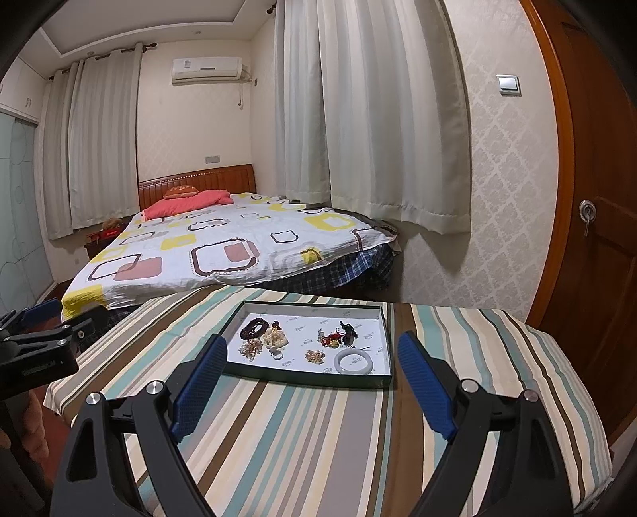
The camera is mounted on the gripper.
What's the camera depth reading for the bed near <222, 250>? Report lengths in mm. Around 914 mm.
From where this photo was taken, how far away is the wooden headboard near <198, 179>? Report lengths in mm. Depth: 2397 mm.
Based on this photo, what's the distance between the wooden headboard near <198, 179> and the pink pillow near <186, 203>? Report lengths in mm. Looks like 572 mm.
